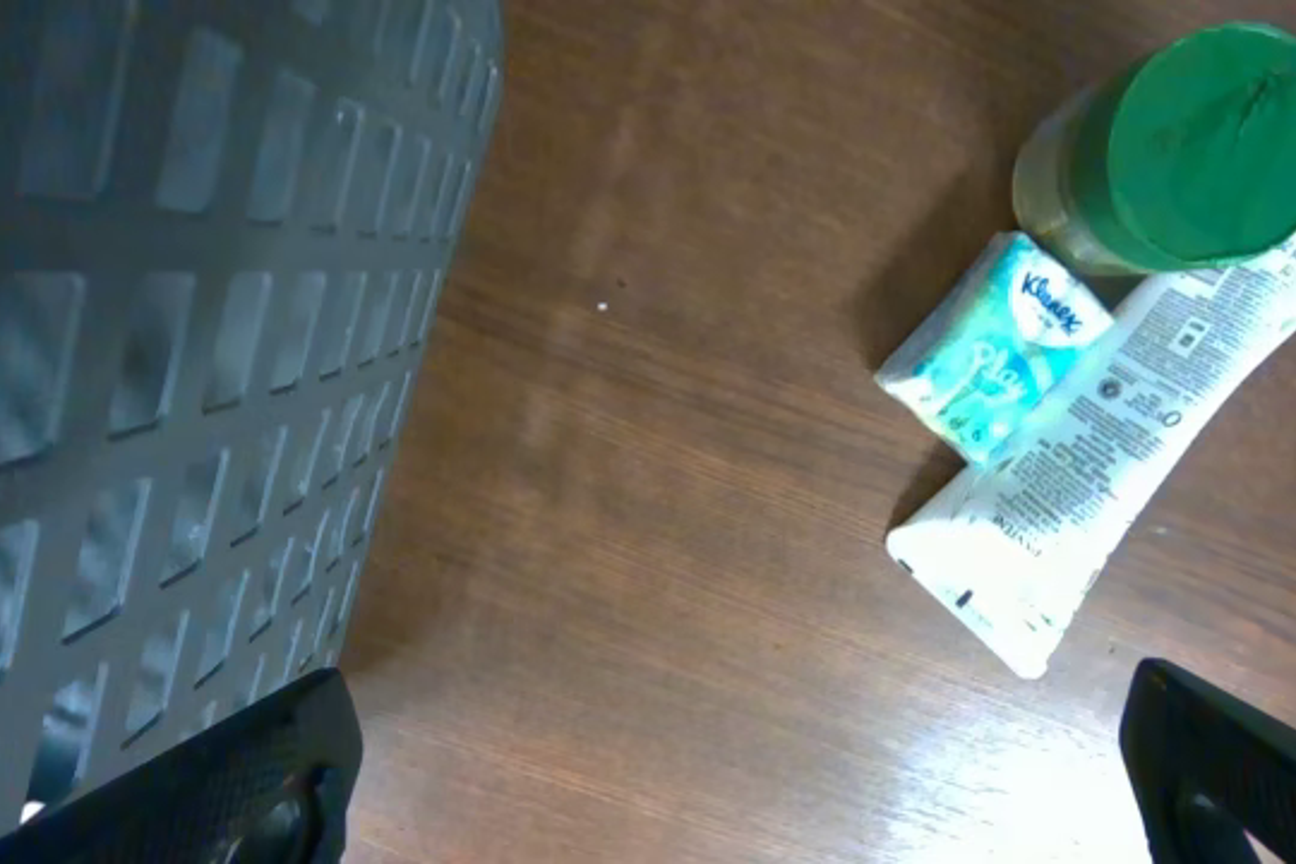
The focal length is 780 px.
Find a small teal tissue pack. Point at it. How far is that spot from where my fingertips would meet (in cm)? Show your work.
Where the fingertips would meet: pixel (738, 709), depth ≈ 9.5 cm
Small teal tissue pack: pixel (1011, 356), depth ≈ 27.8 cm
Forward = object depth - fingertip depth = 27.8 - 9.5 = 18.3 cm
Right of the fingertips ≈ 9.5 cm
Down from the fingertips ≈ -6.1 cm
Distance = √(forward² + right² + down²) = √(18.3² + 9.5² + (-6.1)²) = 21.5 cm
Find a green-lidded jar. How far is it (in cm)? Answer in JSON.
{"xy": [1198, 133], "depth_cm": 21.6}
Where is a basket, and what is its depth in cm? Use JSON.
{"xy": [193, 361], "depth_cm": 13.1}
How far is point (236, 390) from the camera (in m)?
0.149
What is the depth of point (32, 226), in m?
0.089
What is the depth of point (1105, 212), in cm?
22.6
